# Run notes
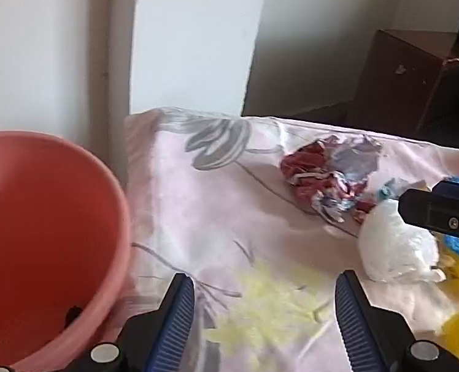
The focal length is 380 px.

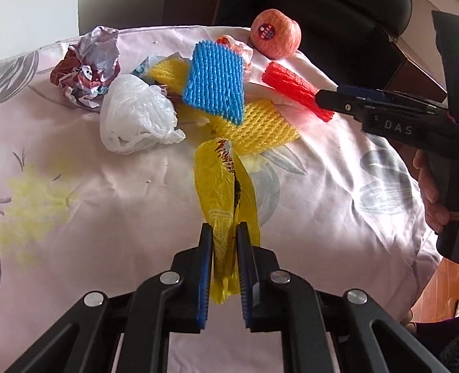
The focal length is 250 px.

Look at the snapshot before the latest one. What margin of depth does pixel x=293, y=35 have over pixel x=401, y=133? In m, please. 0.332 m
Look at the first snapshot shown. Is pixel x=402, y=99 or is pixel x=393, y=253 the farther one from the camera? pixel x=402, y=99
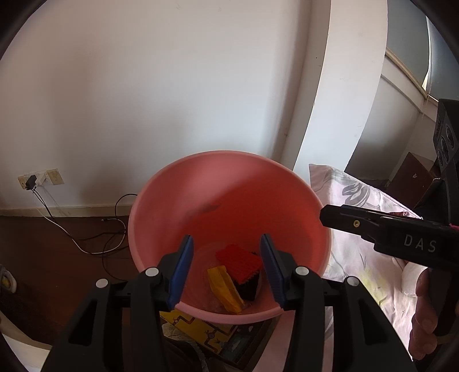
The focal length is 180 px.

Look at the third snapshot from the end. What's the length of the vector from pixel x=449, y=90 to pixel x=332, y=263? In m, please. 0.777 m
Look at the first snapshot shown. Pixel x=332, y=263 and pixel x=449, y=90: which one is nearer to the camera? pixel x=332, y=263
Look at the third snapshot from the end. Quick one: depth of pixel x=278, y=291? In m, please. 0.254 m
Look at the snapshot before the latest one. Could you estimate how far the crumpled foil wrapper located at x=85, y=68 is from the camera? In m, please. 0.184 m
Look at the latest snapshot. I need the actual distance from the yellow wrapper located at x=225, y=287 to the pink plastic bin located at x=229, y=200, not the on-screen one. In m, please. 0.153 m
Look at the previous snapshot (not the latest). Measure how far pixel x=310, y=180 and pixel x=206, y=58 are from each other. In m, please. 0.152 m
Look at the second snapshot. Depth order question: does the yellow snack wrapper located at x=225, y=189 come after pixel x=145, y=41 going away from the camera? no
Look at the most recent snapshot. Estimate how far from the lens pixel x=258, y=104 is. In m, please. 0.517 m
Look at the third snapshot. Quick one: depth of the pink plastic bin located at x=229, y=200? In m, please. 0.313 m
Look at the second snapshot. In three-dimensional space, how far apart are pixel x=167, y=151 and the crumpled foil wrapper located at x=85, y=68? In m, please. 0.114 m
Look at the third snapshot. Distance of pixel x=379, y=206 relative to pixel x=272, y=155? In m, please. 0.469 m
